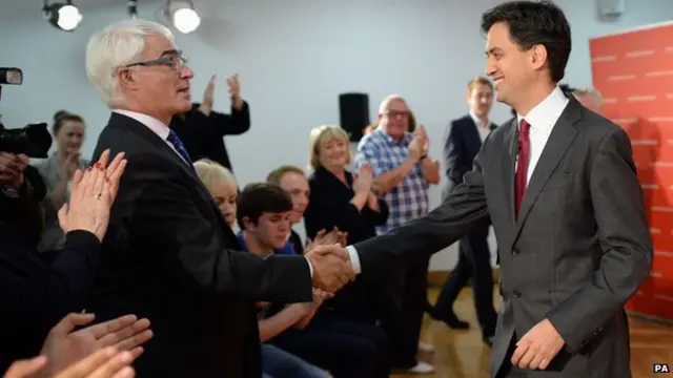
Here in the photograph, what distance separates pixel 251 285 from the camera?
6.07ft

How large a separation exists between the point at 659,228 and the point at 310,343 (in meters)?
2.87

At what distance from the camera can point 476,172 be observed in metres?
2.09

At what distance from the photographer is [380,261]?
7.38 feet

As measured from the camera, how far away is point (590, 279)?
5.82 feet

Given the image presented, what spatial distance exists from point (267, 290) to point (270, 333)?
1122 mm

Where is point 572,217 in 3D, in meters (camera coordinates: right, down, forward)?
(0.50, 0.06, 1.77)

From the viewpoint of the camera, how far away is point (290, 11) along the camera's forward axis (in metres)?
6.31

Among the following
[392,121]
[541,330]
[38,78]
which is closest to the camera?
[541,330]

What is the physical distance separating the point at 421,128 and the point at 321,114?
1.81m

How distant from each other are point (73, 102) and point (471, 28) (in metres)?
3.03

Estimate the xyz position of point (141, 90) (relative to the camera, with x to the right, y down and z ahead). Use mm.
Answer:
(-447, -225, 1918)

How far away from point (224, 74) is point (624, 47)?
9.24 feet

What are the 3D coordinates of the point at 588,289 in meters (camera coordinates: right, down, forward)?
(0.52, 0.21, 1.72)

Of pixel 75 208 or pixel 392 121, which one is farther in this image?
pixel 392 121

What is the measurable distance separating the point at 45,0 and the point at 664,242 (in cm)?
431

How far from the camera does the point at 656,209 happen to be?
5098mm

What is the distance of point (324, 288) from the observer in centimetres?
209

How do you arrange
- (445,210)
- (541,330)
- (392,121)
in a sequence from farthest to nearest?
1. (392,121)
2. (445,210)
3. (541,330)

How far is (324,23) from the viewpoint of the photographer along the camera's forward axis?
634 centimetres

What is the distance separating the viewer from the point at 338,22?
20.8 feet

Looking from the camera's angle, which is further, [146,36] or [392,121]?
[392,121]

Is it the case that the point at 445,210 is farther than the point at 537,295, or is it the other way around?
the point at 445,210
